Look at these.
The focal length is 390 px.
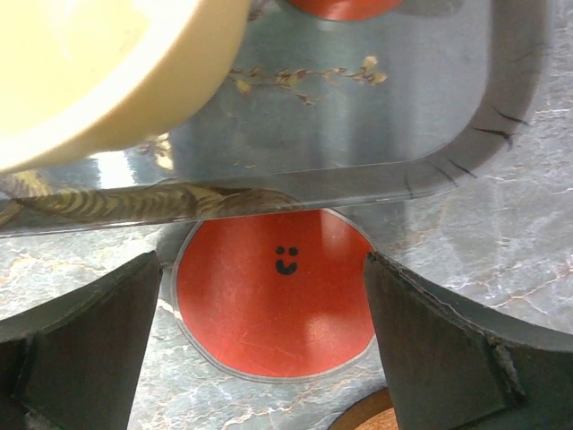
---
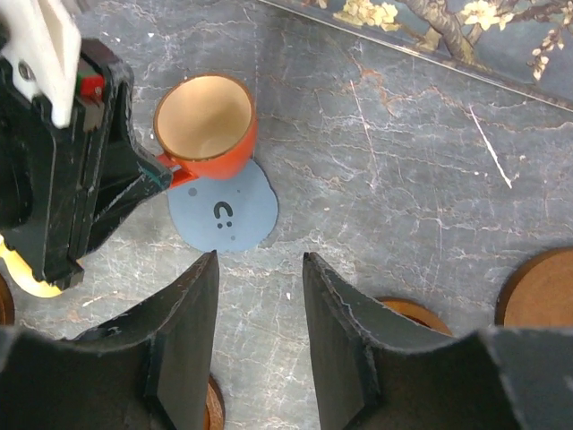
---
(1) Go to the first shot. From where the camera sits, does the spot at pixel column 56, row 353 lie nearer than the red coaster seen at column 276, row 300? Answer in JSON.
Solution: {"value": true}
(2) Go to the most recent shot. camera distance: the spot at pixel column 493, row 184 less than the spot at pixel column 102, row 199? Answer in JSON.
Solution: {"value": false}
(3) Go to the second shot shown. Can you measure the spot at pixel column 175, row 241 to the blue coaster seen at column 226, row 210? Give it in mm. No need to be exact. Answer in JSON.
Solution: {"value_mm": 48}
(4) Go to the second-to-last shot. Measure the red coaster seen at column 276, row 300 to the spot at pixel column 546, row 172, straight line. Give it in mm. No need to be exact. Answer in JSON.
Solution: {"value_mm": 117}
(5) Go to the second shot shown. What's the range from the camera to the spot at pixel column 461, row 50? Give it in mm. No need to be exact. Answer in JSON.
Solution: {"value_mm": 284}
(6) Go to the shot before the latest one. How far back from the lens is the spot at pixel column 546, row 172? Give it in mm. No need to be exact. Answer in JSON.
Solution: {"value_mm": 155}
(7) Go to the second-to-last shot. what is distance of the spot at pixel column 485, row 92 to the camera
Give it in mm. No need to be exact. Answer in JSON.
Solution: {"value_mm": 143}
